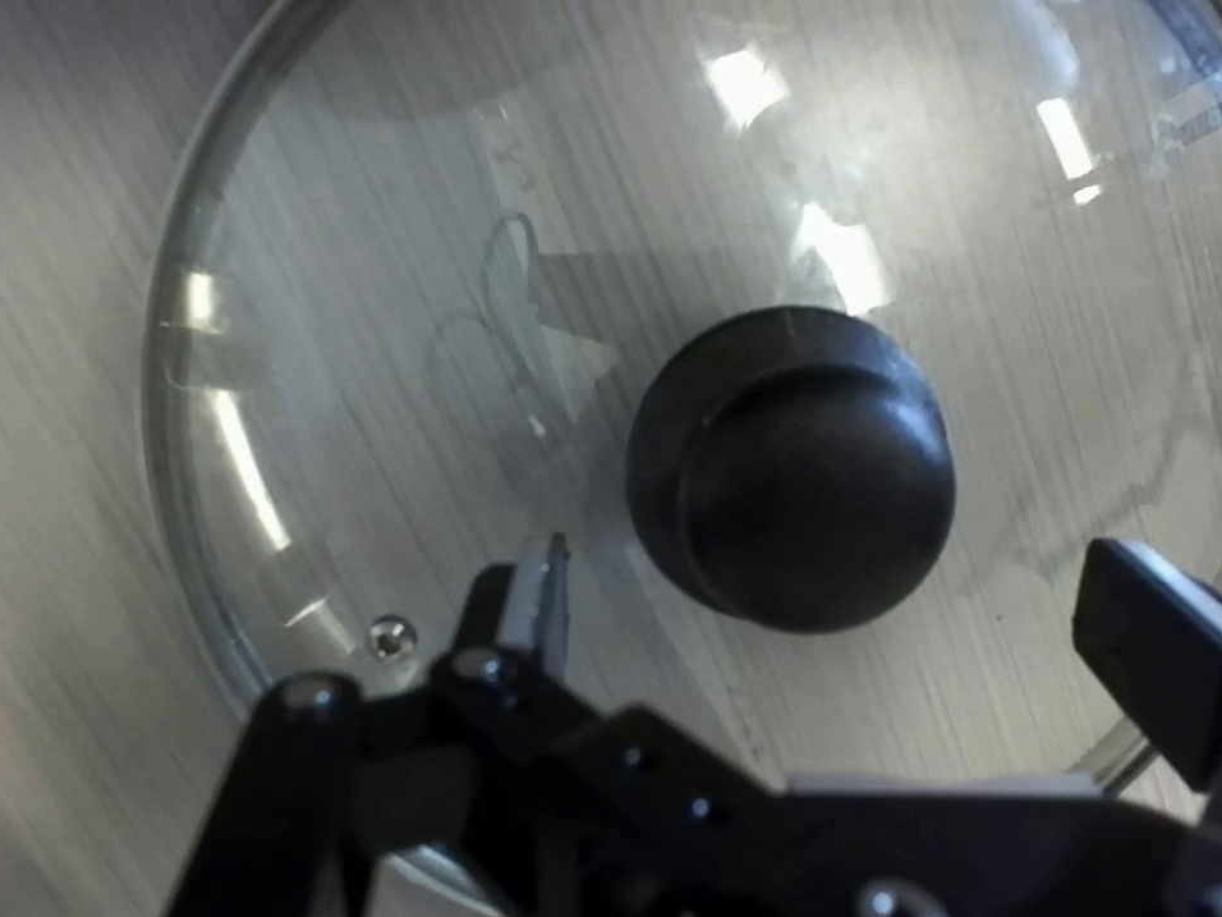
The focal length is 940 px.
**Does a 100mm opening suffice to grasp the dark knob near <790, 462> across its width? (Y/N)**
Y.

